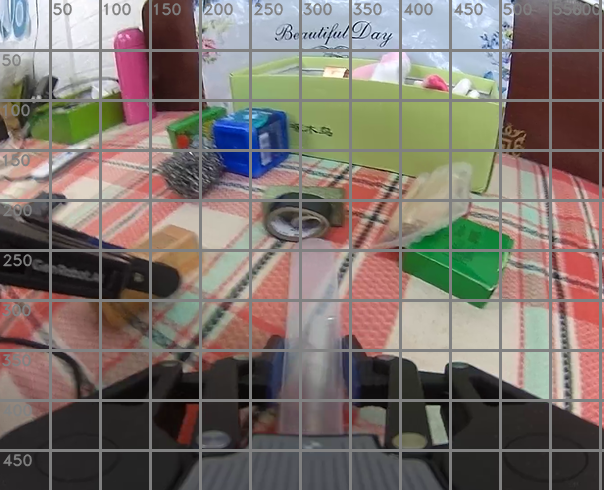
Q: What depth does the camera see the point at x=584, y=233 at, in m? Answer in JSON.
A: {"estimate_m": 0.228}
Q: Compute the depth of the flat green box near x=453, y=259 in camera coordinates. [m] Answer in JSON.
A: {"estimate_m": 0.189}
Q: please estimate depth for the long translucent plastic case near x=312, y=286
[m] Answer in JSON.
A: {"estimate_m": 0.170}
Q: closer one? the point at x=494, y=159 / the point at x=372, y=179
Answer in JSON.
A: {"estimate": "point at x=494, y=159"}
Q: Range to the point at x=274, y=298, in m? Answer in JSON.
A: {"estimate_m": 0.193}
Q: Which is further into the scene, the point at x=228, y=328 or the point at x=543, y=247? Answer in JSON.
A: {"estimate": "point at x=543, y=247"}
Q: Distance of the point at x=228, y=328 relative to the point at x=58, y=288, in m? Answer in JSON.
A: {"estimate_m": 0.094}
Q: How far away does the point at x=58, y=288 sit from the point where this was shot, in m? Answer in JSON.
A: {"estimate_m": 0.109}
